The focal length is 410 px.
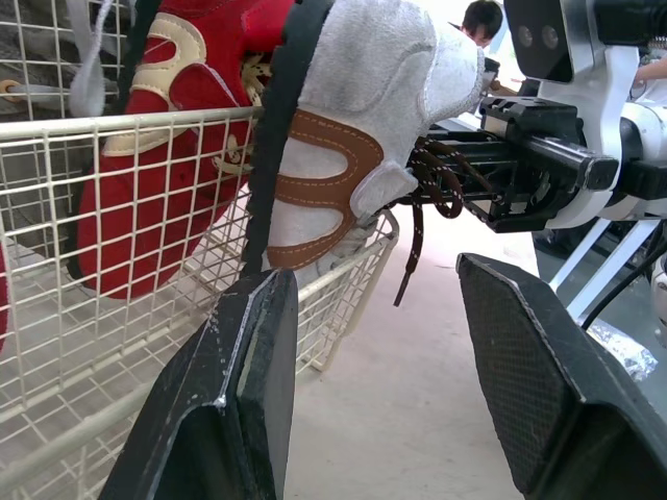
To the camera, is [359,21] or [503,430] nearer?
[503,430]

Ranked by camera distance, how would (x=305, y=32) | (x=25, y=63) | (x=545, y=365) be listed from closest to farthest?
(x=545, y=365) < (x=305, y=32) < (x=25, y=63)

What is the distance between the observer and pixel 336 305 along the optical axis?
22.8 cm

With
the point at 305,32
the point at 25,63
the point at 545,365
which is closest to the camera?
the point at 545,365

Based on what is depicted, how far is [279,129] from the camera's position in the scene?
5.33 inches

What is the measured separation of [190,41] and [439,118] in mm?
100

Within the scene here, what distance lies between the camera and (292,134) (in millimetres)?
137

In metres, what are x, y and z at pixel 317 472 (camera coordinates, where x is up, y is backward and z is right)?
(-0.115, -0.209, -0.010)

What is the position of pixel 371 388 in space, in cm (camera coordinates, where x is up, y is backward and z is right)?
(-9.1, -26.6, 2.3)

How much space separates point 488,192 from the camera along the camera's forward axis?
18.5 centimetres

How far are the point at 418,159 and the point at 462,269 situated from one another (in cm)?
7.8

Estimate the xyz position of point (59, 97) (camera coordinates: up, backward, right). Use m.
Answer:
(0.068, -0.184, -0.126)

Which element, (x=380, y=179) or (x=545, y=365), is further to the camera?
(x=380, y=179)

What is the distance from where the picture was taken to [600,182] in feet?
0.516

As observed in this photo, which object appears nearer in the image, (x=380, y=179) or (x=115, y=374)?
(x=380, y=179)

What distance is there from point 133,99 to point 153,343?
14.1 centimetres

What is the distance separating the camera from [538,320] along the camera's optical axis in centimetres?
6.6

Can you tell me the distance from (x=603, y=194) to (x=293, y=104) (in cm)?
14.9

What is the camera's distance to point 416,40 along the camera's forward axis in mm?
129

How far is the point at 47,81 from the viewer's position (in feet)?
0.597

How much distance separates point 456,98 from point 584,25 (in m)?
0.058

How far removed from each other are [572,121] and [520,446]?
0.145 m

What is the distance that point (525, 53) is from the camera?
17.4 centimetres
